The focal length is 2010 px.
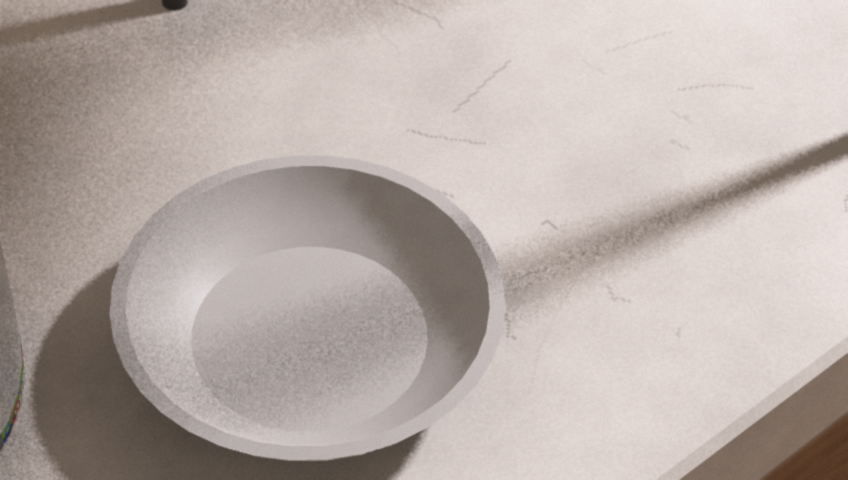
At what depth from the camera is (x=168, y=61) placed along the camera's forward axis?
448mm

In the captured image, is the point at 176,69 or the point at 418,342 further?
the point at 176,69

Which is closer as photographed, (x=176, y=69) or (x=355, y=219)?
(x=355, y=219)

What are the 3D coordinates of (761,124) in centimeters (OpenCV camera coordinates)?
(7.4, -2.5, 44.0)

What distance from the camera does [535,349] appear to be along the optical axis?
39.7 centimetres

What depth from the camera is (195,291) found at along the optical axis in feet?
1.305

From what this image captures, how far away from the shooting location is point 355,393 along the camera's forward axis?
0.384m

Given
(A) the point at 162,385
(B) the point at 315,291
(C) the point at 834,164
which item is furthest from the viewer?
(C) the point at 834,164

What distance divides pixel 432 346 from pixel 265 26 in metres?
0.103

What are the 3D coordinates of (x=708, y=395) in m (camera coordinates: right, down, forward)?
(0.055, 0.030, 0.391)

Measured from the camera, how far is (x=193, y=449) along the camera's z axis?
0.379m

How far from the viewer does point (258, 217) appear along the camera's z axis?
0.407 meters

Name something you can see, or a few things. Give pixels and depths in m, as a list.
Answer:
- bowl (307, 307): 0.397 m

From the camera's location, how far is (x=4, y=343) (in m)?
0.360

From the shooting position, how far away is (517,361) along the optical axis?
0.395 meters

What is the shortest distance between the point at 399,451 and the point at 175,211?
6.6cm

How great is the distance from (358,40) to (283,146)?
3.7 cm

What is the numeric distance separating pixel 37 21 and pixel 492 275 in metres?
0.134
